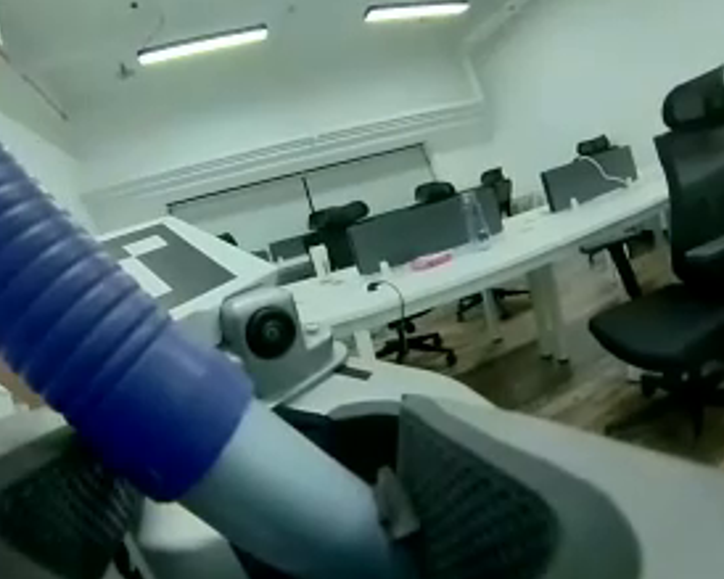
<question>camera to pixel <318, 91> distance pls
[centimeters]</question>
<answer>450</answer>
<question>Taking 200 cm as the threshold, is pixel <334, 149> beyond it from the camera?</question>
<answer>Yep</answer>
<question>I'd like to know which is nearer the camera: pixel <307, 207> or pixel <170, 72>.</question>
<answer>pixel <170, 72></answer>
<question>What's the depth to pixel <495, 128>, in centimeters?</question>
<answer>529</answer>
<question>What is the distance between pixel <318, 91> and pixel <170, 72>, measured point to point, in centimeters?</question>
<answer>186</answer>
